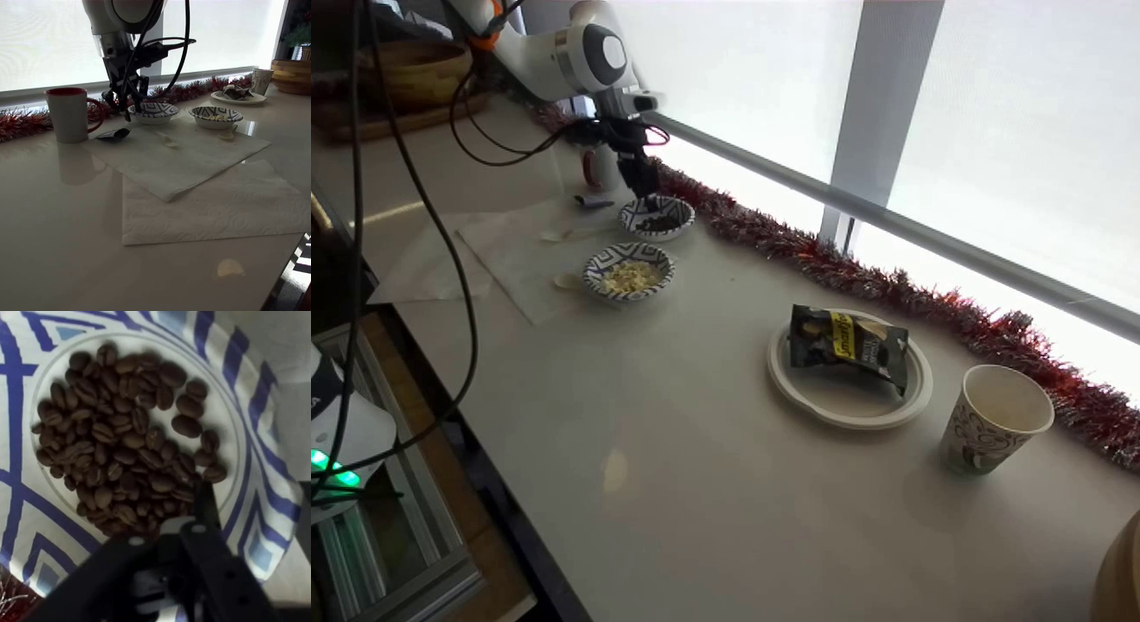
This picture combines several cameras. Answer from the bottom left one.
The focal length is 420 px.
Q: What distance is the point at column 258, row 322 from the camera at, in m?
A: The point at column 258, row 322 sits about 0.156 metres away.
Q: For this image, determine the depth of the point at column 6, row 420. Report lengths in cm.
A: Close to 19.8 centimetres.
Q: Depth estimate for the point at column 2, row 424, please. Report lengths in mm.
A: 197 millimetres.
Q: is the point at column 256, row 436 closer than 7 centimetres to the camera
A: No.
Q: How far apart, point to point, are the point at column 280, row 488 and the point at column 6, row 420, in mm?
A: Just about 126 millimetres.
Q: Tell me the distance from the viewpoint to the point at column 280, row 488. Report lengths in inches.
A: Estimated at 6.0 inches.
